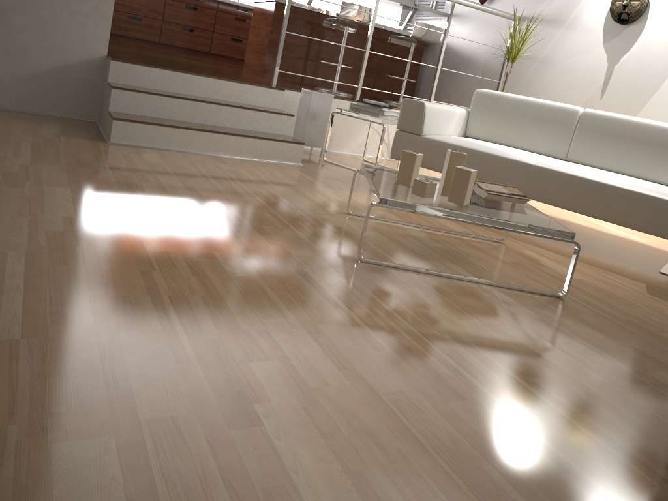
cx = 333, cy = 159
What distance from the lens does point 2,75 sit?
3.57 meters

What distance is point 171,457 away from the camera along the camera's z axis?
0.90m

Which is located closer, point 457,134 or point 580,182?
point 580,182

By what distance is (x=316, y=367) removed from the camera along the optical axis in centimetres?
126

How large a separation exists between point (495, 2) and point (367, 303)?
468 centimetres

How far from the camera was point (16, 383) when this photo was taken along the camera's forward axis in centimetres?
100

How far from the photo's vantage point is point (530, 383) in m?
1.40

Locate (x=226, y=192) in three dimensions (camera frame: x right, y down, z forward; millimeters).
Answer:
(-501, 154, 2668)

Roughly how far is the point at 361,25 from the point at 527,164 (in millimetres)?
2777

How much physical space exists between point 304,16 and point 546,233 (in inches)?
165

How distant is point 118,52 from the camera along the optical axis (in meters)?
4.64

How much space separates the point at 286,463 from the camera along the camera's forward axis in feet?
3.09

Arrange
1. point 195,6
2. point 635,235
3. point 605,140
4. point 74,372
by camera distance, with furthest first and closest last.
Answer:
point 195,6 → point 635,235 → point 605,140 → point 74,372

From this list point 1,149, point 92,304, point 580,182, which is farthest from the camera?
point 580,182

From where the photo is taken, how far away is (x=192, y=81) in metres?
3.86

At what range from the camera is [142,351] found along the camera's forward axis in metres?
1.18

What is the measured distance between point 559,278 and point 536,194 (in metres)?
0.77

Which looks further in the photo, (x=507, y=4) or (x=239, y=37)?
(x=239, y=37)

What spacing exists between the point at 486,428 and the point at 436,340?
37cm

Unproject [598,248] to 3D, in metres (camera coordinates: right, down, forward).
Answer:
(1.43, 0.49, 3.09)

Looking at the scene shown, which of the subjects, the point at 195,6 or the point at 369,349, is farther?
the point at 195,6

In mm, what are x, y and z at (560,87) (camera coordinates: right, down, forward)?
(1920, -606, 4853)

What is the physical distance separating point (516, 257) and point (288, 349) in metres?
1.55
